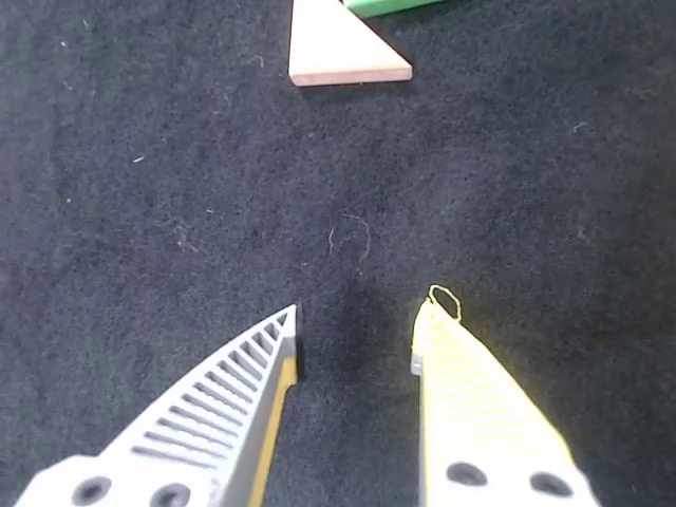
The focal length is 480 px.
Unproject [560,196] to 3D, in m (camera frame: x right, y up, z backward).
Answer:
(0.061, 0.016, -0.133)

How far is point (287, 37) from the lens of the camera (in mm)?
155

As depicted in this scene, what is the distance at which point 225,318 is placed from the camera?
15.4 cm

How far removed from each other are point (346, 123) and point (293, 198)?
2.9 cm

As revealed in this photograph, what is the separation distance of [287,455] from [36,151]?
14.1 cm

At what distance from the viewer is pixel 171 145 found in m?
0.163

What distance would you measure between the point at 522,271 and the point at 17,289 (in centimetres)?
17.3

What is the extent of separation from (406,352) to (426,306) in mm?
17

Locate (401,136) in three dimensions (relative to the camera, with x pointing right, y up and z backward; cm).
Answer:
(1.9, 3.6, -14.4)

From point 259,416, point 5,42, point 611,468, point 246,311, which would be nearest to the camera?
point 259,416

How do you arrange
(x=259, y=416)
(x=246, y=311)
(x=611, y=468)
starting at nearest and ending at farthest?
(x=259, y=416)
(x=611, y=468)
(x=246, y=311)

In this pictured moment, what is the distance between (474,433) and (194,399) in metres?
0.057

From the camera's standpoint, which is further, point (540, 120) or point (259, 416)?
point (540, 120)

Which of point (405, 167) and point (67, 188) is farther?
point (67, 188)

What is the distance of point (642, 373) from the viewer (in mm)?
125

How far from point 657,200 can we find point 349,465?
0.370 feet

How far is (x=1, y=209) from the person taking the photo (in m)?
0.178

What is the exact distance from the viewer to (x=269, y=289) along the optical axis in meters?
0.151

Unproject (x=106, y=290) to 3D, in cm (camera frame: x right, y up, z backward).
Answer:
(-8.0, -1.2, -16.5)

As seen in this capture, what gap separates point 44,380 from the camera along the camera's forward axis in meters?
0.168

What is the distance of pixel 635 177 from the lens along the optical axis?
0.128 meters

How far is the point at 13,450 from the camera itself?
17.0 centimetres

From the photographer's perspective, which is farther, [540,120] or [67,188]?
[67,188]
